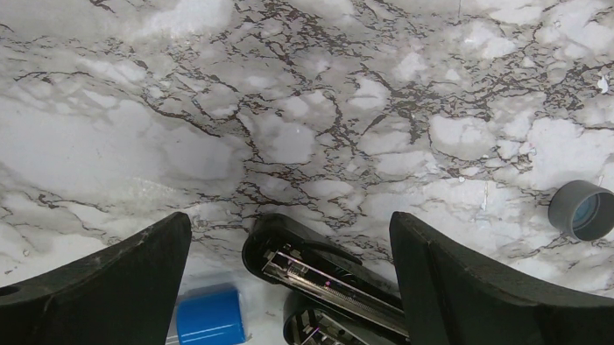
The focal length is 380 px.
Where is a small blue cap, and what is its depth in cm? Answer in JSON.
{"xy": [209, 316], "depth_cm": 18.8}
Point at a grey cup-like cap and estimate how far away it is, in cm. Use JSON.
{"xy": [583, 207], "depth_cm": 22.4}
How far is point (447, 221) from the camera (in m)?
0.216
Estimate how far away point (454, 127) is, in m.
0.198
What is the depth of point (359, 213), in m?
0.205
